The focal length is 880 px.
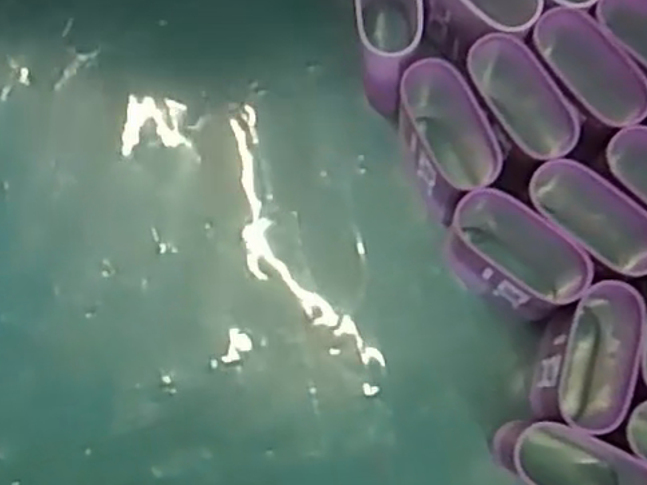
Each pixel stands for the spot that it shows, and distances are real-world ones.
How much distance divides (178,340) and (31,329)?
0.138ft

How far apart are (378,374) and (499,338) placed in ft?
0.12

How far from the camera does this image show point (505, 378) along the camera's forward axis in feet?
0.79

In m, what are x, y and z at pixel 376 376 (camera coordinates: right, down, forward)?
(0.015, 0.038, 0.250)

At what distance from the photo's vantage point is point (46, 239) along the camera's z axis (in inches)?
10.03

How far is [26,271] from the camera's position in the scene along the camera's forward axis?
252mm

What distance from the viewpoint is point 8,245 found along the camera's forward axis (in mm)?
255

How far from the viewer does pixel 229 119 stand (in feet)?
0.88

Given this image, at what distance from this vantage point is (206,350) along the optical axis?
0.809 feet

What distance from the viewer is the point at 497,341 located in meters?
0.24

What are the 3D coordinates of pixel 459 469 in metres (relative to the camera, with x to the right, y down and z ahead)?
(0.037, 0.062, 0.242)

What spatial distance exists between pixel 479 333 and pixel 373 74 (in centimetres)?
7.7

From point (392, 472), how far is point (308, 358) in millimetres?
39

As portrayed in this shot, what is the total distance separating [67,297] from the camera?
25.0 centimetres

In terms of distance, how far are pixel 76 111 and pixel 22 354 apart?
7.4cm

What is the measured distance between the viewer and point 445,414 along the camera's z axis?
0.24 metres

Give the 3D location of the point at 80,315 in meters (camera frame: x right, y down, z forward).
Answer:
(-0.068, 0.021, 0.248)

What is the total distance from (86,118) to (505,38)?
128mm
